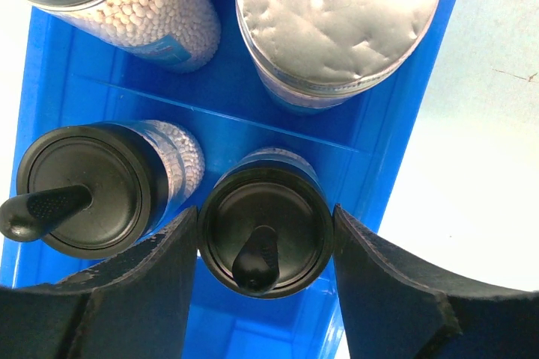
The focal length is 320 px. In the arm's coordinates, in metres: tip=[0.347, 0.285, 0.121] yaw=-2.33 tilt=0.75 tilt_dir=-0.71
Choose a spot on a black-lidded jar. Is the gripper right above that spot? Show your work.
Black-lidded jar: pixel (265, 221)
Spot straight below the gripper: (265, 216)
Gap right in the image ≈ 0.001 m
Gap up in the image ≈ 0.001 m
Image right, in the arm's axes = (cos(yaw), sin(yaw)) = (cos(-2.33), sin(-2.33)) = (-0.688, -0.725)
Image up, in the arm's axes = (-sin(yaw), cos(yaw)) = (0.725, -0.688)
Move = gap right · image right + gap up · image up = 0.001 · (-0.688, -0.725) + 0.001 · (0.725, -0.688) = (0.000, -0.001) m
Goal = tip + move = (0.347, 0.285) + (0.000, -0.001) = (0.347, 0.284) m
Length of the move = √(0.000² + (-0.001)²) = 0.001 m
Lined up (within 0.02 m)? 0.001 < 0.02, so yes
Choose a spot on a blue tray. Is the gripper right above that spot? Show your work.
Blue tray: pixel (90, 84)
Spot straight below the gripper: (265, 216)
Gap right in the image ≈ -0.112 m
Gap up in the image ≈ 0.069 m
Image right, in the arm's axes = (cos(yaw), sin(yaw)) = (cos(-2.33), sin(-2.33)) = (-0.688, -0.725)
Image up, in the arm's axes = (-sin(yaw), cos(yaw)) = (0.725, -0.688)
Move = gap right · image right + gap up · image up = -0.112 · (-0.688, -0.725) + 0.069 · (0.725, -0.688) = (0.127, 0.034) m
Goal = tip + move = (0.347, 0.285) + (0.127, 0.034) = (0.474, 0.319) m
Length of the move = √(0.127² + 0.034²) = 0.131 m
Lined up (within 0.02 m)? 0.131 ≥ 0.02, so no
